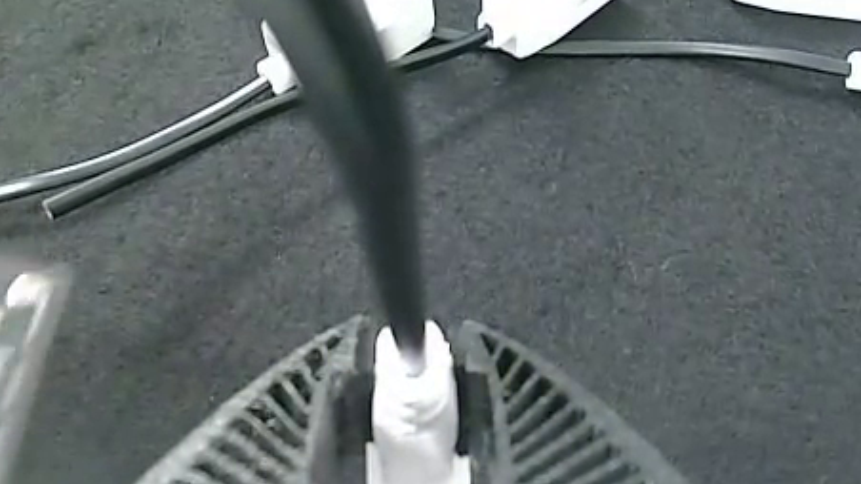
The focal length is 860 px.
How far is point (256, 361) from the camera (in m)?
0.226
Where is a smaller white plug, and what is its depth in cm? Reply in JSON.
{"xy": [412, 439], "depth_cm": 11.8}
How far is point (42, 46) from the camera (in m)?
0.281
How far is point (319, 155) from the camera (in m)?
0.257
